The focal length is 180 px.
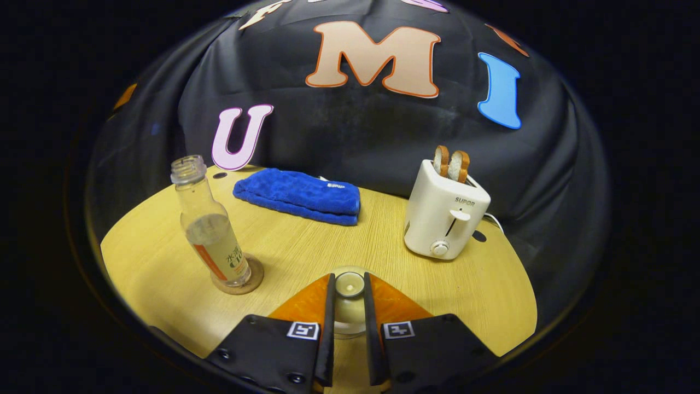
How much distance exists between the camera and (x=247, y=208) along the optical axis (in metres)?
0.386

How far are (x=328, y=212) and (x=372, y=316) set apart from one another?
32.1cm

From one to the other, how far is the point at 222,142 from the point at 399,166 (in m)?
0.711

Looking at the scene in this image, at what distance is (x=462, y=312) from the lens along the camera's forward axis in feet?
0.584

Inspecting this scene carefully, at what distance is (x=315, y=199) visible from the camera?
15.84 inches

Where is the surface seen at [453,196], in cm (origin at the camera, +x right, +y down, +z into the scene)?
(15.9, -0.9, 24.0)

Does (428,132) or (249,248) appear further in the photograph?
(428,132)

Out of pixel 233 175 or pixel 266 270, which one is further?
pixel 233 175

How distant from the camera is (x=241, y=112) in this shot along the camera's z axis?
53.8 cm

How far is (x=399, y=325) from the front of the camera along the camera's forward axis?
63mm

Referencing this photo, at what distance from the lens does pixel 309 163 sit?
60.5 cm

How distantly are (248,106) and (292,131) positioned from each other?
0.876ft

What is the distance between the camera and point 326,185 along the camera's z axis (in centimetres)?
50.3

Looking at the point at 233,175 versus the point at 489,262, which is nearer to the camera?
the point at 489,262

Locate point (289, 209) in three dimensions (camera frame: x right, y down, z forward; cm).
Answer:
(-14.6, 2.1, 39.1)

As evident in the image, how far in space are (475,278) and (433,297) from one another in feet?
0.377

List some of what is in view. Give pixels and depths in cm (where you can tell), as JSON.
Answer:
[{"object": "round coaster", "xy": [249, 286], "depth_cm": 19.4}, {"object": "uncapped water bottle", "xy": [210, 230]}, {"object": "white toaster", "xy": [444, 216], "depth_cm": 25.7}, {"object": "wooden table", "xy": [492, 295]}, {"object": "folded blue towel", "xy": [298, 196], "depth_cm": 41.2}, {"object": "clear glass teacup lid", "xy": [349, 284]}]

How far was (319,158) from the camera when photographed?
0.584 meters
